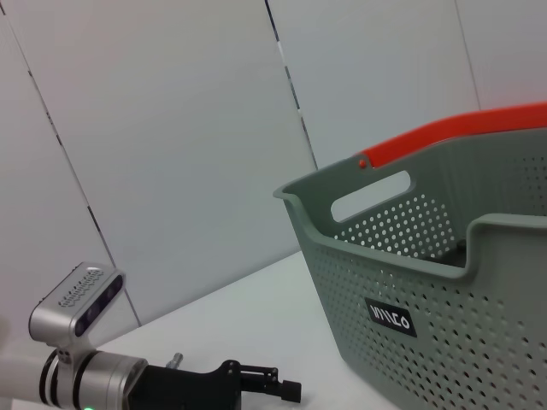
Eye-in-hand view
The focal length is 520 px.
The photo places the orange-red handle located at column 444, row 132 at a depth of 60.3 cm.
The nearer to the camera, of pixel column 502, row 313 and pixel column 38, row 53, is pixel column 502, row 313.
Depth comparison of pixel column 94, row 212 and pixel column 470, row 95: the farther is pixel column 94, row 212.
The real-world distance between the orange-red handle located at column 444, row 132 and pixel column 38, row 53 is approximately 59.0 cm.
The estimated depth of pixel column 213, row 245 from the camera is 89.0 cm.
